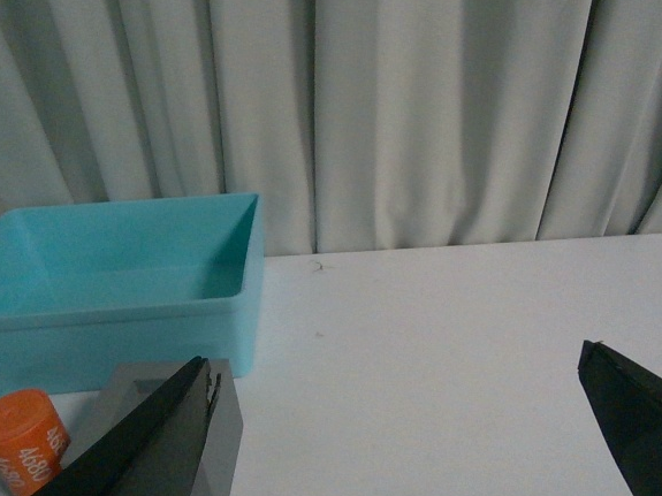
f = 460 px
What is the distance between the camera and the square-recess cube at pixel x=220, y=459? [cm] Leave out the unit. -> 33.6
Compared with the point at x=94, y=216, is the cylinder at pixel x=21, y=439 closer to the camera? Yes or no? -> yes
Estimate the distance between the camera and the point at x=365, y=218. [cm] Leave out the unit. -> 63.4
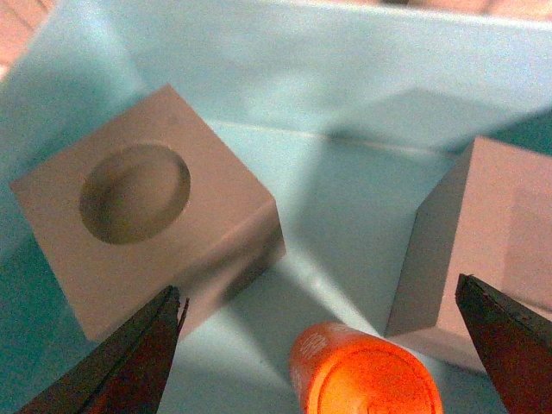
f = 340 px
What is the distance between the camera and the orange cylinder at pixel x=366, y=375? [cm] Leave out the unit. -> 11.2
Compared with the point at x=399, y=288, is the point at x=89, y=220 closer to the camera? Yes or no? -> yes
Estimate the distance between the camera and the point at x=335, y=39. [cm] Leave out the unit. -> 18.7
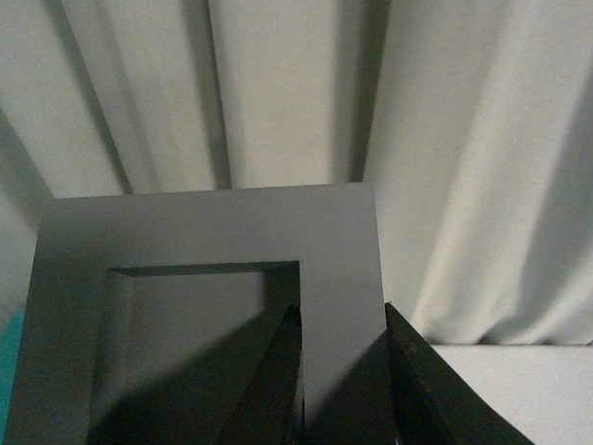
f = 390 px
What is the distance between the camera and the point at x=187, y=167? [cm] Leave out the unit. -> 29.1
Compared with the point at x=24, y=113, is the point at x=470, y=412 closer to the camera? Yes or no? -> yes
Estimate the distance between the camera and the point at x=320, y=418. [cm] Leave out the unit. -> 8.2
